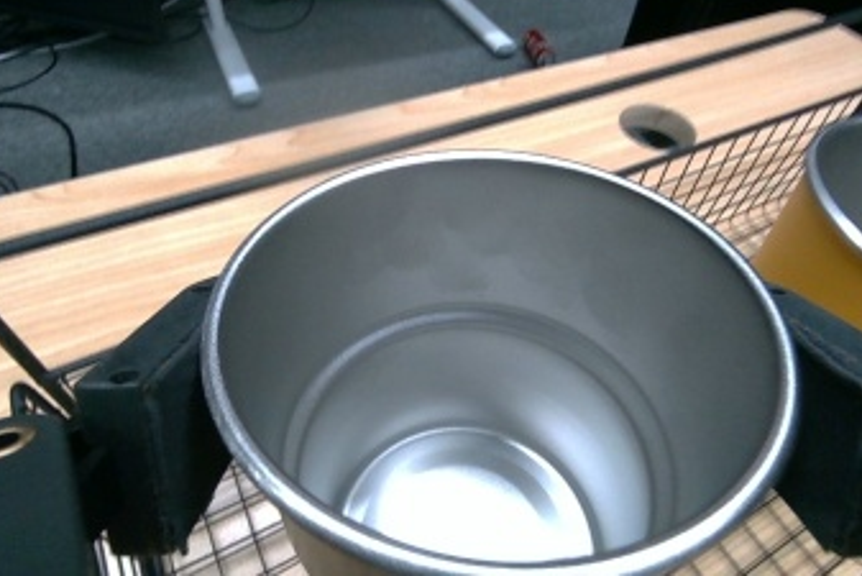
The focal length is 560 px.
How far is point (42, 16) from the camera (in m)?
1.352
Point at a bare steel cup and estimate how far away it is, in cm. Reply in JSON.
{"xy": [494, 385], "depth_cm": 12.9}
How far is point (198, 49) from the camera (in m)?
1.528
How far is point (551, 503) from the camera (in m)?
0.123
